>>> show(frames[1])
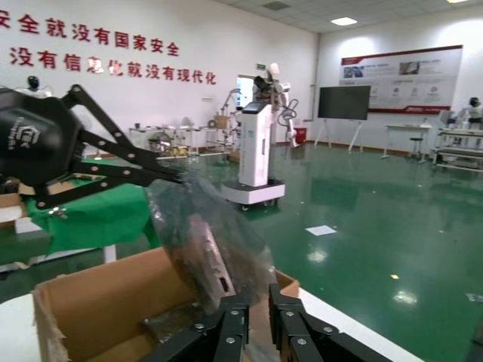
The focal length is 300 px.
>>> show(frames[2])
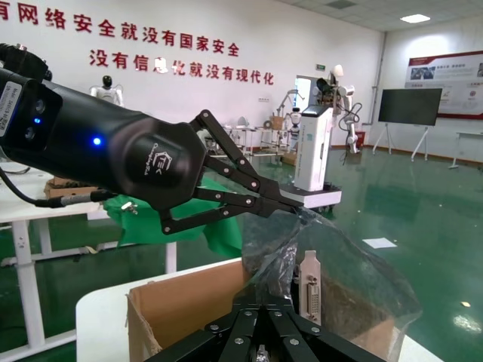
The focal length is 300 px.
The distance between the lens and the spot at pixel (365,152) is 8.16 m.
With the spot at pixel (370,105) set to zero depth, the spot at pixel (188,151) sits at -8.22 m.
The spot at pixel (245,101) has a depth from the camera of 7.01 m.
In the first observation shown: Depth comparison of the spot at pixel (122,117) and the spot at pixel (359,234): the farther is the spot at pixel (122,117).
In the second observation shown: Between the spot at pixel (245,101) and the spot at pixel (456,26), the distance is 4.96 m.
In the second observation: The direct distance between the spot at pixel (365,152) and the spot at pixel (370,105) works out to 1.42 m.
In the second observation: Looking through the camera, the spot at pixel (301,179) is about 3.36 m away.
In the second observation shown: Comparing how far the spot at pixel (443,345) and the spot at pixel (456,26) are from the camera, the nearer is the spot at pixel (443,345).
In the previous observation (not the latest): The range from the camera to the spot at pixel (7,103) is 0.24 m.
